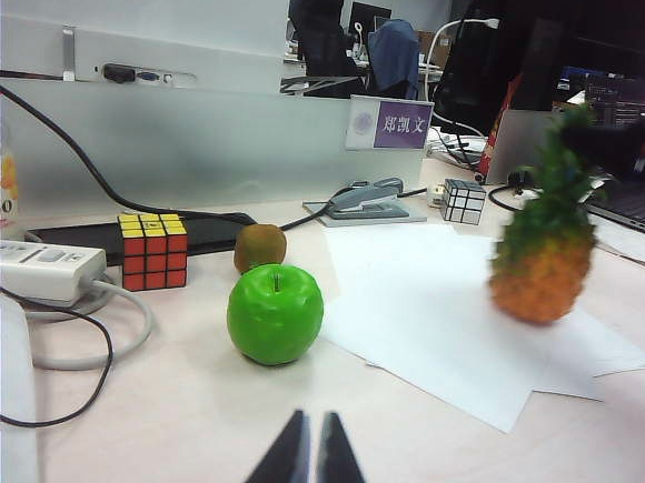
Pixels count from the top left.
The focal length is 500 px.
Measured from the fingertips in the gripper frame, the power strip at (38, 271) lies 25.8 cm left, 15.8 cm down and 27.1 cm forward.
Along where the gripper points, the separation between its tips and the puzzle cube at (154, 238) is 33.7 cm.
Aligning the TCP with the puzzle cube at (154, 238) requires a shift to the left.
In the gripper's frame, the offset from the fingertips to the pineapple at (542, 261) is 18.0 cm right, 20.0 cm down and 35.3 cm forward.
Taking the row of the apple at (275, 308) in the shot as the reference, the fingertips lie below it.
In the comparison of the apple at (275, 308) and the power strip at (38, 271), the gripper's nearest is the apple.
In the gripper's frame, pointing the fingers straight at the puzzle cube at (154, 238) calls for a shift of 19.1 cm left and 16.6 cm down.
